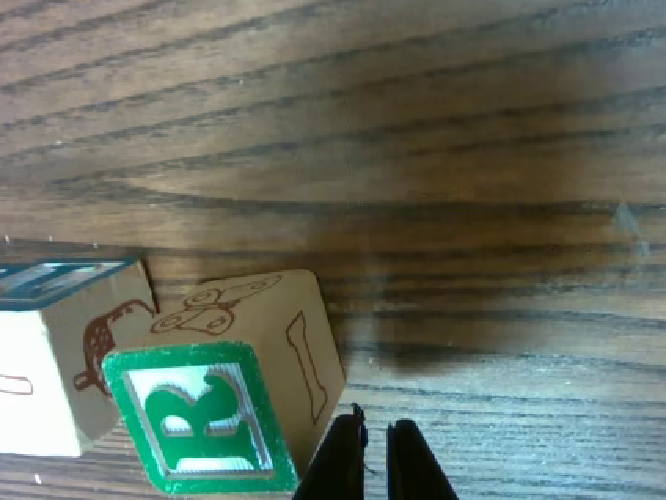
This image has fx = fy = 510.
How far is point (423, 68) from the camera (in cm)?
8.9
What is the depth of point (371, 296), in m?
0.106
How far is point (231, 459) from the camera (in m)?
0.086
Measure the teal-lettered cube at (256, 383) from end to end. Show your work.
Physical size ≈ 4.0 cm
Endpoints: (126, 421), (339, 360)
Size in pixels = √((339 − 126)² + (421 − 360)²) = 222 px
